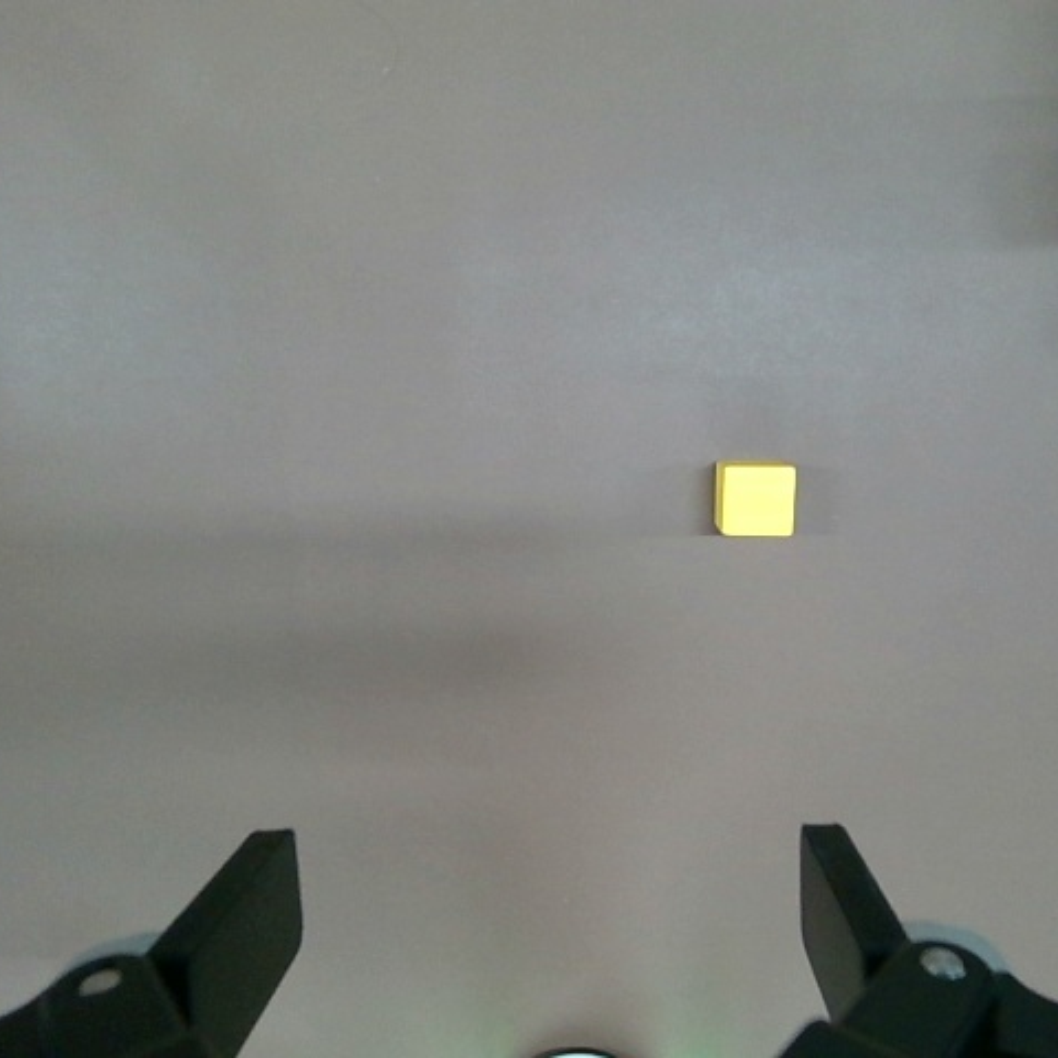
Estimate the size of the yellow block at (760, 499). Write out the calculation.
True span: about 5.6 cm
Opposite edges: (715, 499), (794, 499)
Span in pixels = 794 - 715 = 79 px
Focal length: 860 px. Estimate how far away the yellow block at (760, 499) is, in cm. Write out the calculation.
Depth = focal length * true span / span in pixels = 860 * 5.6 / 79 = 61.0 cm
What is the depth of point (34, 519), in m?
0.653
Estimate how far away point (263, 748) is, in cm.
68.0
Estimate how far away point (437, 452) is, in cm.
64.1
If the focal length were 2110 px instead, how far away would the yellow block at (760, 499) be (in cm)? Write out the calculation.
Depth = focal length * true span / span in pixels = 2110 * 5.6 / 79 = 149.6 cm
